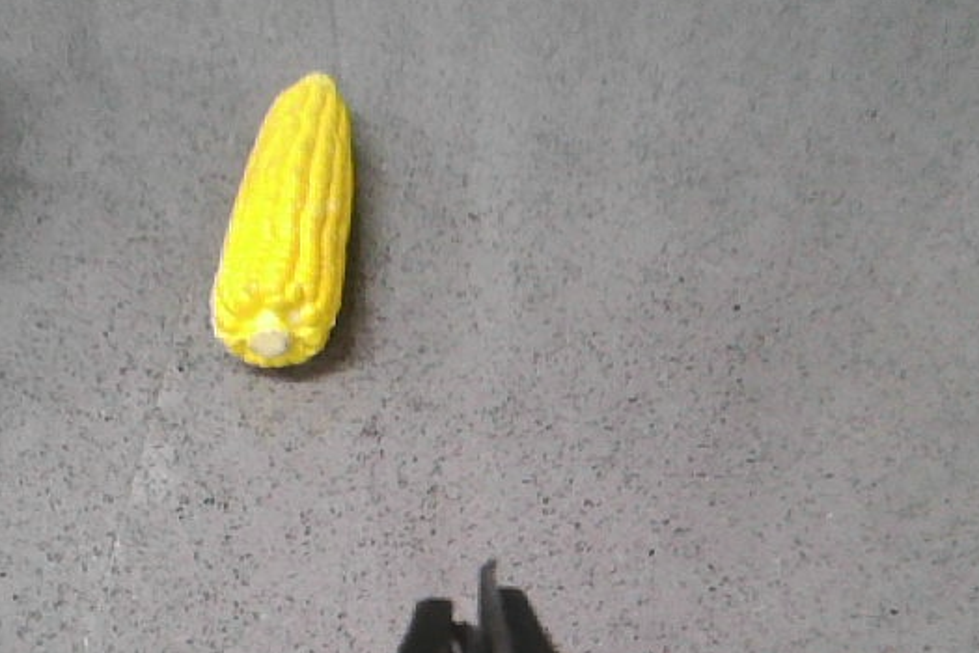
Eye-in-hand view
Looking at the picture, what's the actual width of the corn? approximately 4.7 cm
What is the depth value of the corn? approximately 35.2 cm
